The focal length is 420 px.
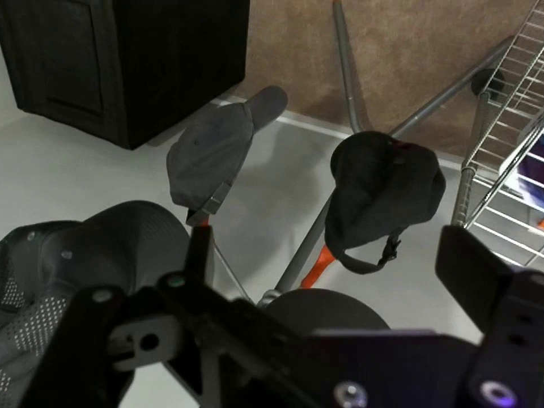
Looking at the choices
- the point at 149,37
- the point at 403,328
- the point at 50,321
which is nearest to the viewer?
the point at 50,321

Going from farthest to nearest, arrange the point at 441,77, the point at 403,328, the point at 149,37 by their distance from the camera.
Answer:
the point at 441,77 > the point at 149,37 > the point at 403,328

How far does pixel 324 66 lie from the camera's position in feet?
5.170

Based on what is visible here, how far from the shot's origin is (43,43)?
1198 millimetres

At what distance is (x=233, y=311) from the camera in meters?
0.094

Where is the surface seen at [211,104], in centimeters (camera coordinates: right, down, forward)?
(-26.3, -42.8, 177.5)

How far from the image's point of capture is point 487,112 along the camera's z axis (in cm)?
115.8

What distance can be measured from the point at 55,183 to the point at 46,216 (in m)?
0.153

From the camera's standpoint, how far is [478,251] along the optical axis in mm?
137

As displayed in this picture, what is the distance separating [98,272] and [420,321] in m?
0.800

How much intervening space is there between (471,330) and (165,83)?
1083 millimetres

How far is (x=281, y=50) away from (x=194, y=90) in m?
0.398

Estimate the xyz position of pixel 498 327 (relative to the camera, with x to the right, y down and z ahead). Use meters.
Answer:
(0.048, 0.027, 0.092)

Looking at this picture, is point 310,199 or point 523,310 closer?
point 523,310

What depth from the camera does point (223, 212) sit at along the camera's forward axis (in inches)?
47.55

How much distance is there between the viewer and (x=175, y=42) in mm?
1268

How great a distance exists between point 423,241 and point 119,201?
875 millimetres

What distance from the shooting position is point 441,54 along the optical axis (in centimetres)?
142.3

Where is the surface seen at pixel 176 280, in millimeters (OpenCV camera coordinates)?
(-27, 21, 114)

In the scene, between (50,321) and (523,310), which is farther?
(50,321)

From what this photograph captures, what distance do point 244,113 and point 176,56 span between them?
30.03 inches

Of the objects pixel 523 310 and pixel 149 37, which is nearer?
pixel 523 310

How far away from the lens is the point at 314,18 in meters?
1.499
